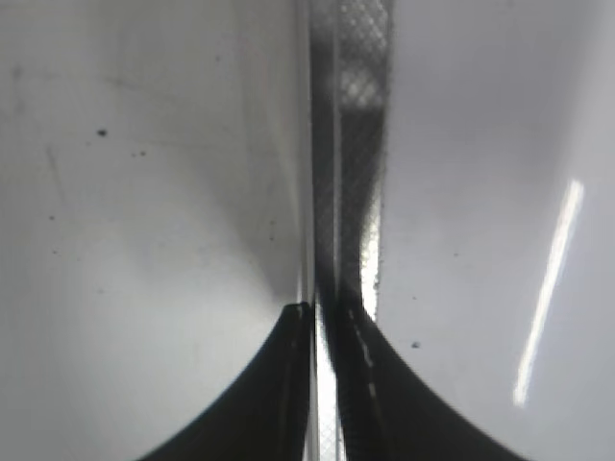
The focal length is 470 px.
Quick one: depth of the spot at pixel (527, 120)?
3.6 inches.
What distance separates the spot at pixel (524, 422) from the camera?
5.3 inches.
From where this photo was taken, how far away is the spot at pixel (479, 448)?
2.5 inches.
